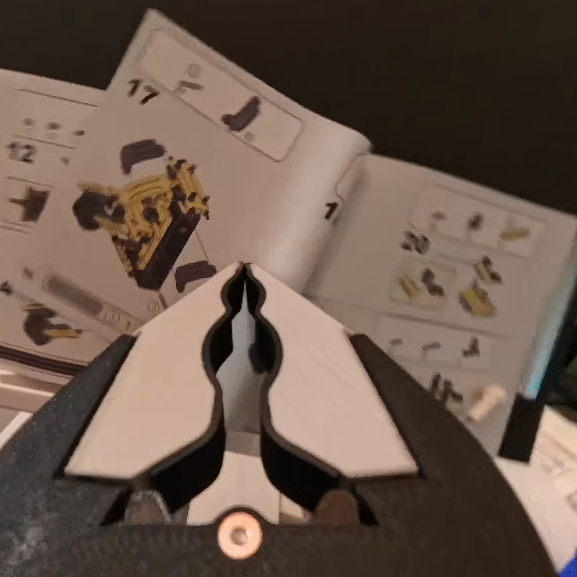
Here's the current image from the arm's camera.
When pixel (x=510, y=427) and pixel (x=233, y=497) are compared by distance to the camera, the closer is pixel (x=510, y=427).
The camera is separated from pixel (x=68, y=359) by 150 millimetres.
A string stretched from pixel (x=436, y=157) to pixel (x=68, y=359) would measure 187 millimetres.
